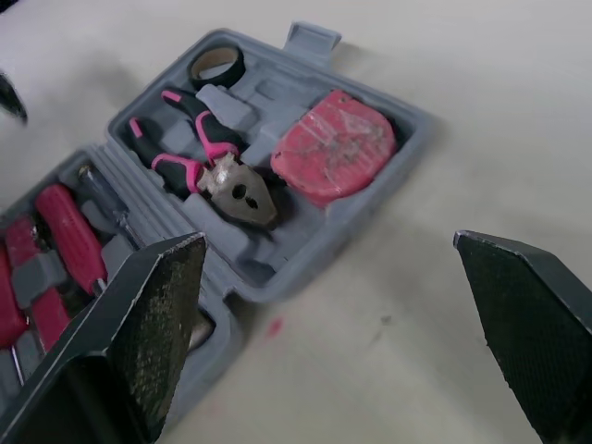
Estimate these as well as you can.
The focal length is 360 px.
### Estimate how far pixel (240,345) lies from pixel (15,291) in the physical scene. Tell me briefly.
The distance from pixel (15,291) to pixel (240,345) is 14.6 cm.

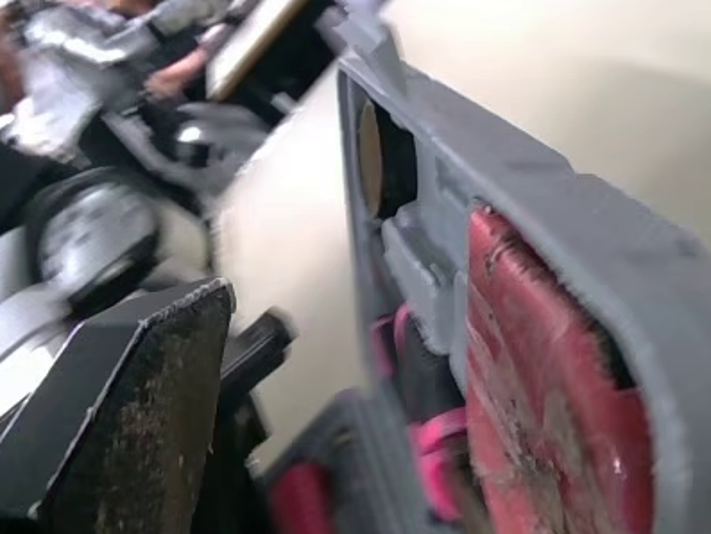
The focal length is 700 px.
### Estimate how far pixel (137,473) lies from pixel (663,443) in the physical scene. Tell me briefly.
The distance from pixel (663,443) to pixel (137,473) is 4.9 cm.

